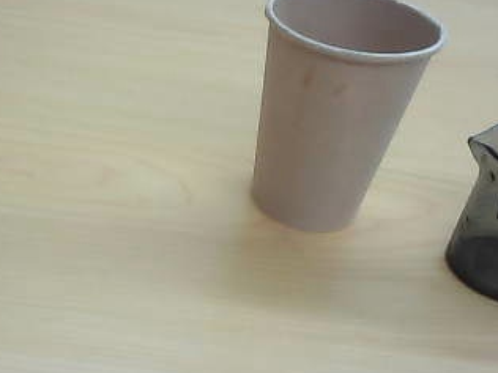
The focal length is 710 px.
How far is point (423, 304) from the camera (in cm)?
30.7
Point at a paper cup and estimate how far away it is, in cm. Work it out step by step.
Pixel: (345, 112)
Edge pixels: (264, 72), (391, 138)
Size in pixels = sqrt((391 - 264)**2 + (138 - 72)**2) = 143 px
Real size ~ 6.2 cm
Depth = focal length * real size / size in pixels = 710 * 6.2 / 143 = 30.8 cm
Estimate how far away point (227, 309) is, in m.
0.288
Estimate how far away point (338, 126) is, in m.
0.295
